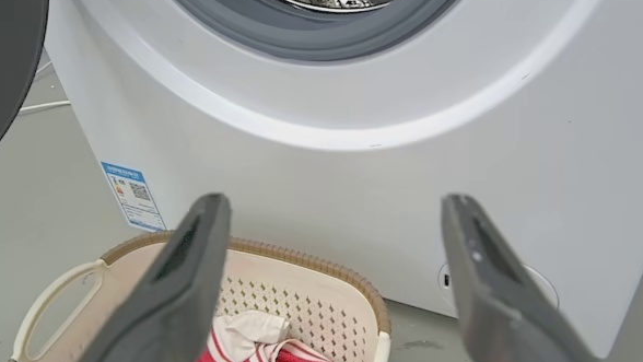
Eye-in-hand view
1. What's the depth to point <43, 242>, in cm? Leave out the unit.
80.8
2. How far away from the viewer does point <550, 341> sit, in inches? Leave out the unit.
2.9
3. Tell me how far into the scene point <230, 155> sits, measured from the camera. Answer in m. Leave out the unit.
0.563
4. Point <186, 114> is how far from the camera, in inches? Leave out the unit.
21.7
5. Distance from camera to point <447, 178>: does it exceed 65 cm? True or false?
False.
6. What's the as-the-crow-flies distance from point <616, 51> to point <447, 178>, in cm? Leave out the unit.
16.6
